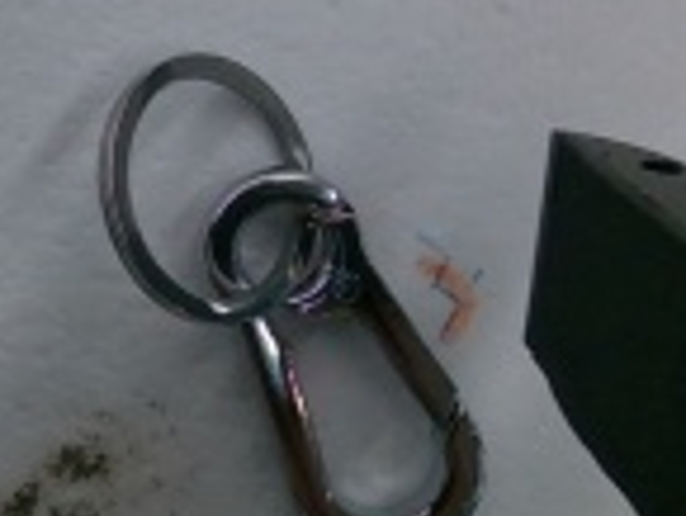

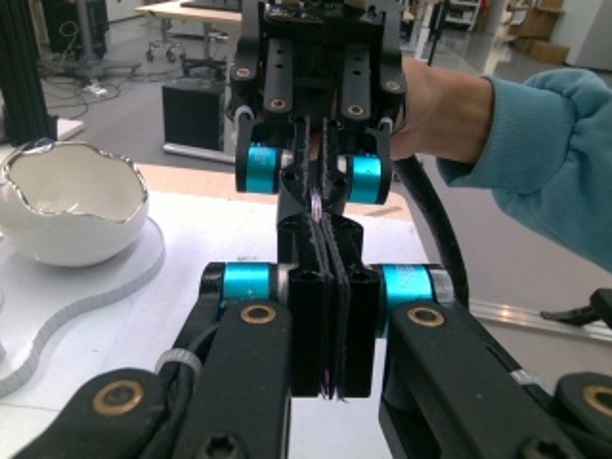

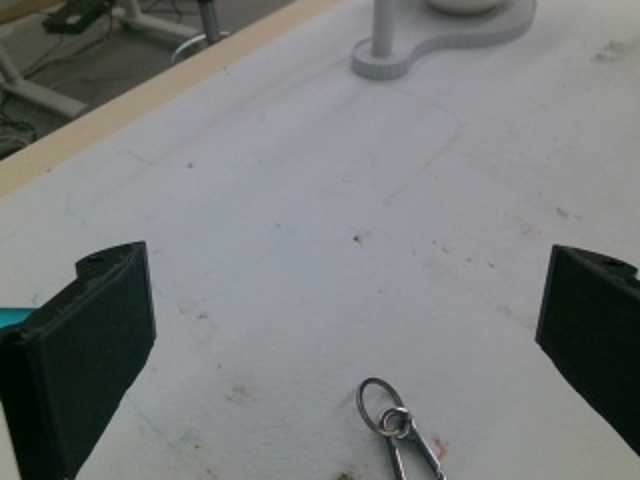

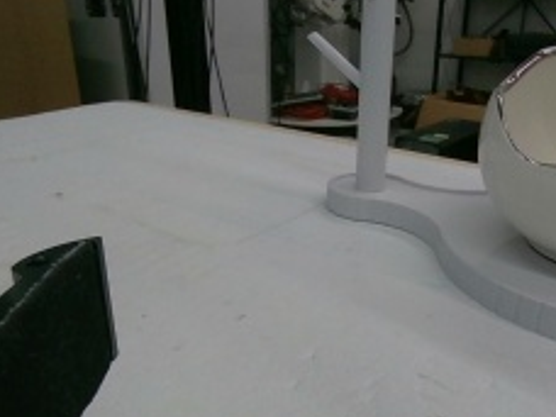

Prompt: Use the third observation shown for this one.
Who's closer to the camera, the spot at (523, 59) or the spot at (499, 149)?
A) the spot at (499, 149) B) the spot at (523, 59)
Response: A) the spot at (499, 149)

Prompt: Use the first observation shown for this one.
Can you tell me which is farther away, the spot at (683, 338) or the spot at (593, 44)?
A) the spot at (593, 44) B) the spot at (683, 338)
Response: A) the spot at (593, 44)

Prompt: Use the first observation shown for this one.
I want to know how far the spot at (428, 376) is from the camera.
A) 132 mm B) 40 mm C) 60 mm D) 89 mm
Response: A) 132 mm

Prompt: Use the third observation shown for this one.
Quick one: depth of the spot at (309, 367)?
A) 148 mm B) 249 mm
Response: B) 249 mm

